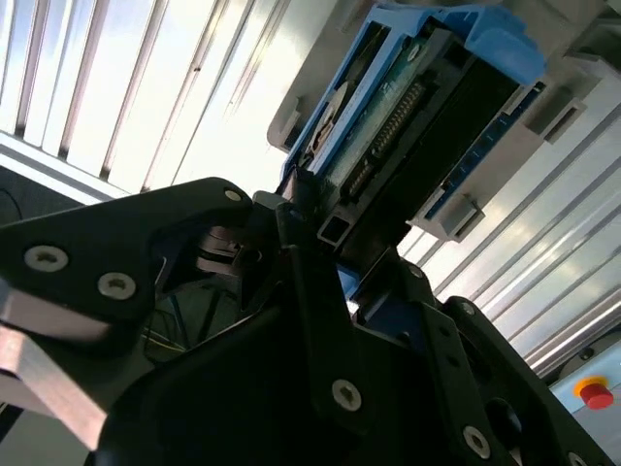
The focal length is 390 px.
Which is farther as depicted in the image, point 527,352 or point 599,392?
point 527,352

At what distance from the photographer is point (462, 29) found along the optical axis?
0.106m

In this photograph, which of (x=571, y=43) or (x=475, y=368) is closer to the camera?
(x=475, y=368)

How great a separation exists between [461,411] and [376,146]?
7.4cm

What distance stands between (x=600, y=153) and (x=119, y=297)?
1.331 feet

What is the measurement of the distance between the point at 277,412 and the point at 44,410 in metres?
0.047

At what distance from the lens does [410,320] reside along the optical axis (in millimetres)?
105

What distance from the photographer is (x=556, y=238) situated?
384 millimetres

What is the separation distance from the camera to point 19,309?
63 millimetres

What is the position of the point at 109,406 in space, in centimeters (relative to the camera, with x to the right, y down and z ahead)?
(-3.2, 2.8, 6.1)

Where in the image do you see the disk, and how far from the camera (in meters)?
[408, 107], 0.109 meters

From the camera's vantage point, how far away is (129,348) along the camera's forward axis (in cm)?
7.0

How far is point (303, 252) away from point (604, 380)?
49.5cm

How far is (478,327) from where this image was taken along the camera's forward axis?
11.5 centimetres

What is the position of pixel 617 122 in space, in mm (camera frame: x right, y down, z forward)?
(262, -91, 323)

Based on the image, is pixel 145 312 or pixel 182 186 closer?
pixel 145 312

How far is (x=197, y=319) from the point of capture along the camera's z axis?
58.20 inches

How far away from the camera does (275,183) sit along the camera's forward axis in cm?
36.5
